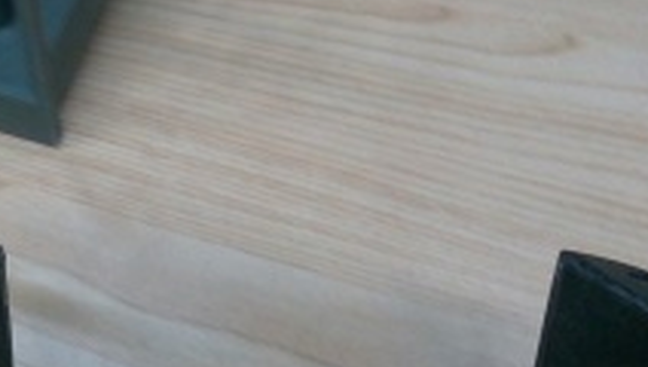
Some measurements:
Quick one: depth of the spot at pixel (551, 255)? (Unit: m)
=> Depth: 0.150 metres.
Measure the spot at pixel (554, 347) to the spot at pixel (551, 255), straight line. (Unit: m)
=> Roughly 0.059 metres in a straight line.
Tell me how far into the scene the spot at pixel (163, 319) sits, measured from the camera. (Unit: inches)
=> 4.9 inches, roughly.
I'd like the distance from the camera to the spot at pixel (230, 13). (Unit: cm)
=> Roughly 18.6 centimetres.
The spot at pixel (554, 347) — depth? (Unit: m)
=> Around 0.094 metres.
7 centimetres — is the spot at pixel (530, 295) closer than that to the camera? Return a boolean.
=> false
